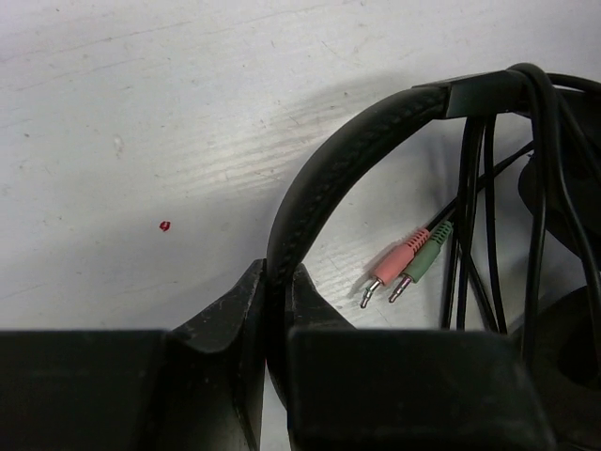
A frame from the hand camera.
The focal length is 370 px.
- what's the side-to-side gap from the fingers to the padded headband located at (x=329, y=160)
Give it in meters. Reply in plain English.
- The side-to-side move that centers the gripper on the padded headband located at (x=329, y=160) is 0.016 m right.
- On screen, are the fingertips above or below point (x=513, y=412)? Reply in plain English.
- The fingertips appear above point (x=513, y=412) in the picture.
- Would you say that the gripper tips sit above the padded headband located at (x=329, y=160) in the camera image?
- No.
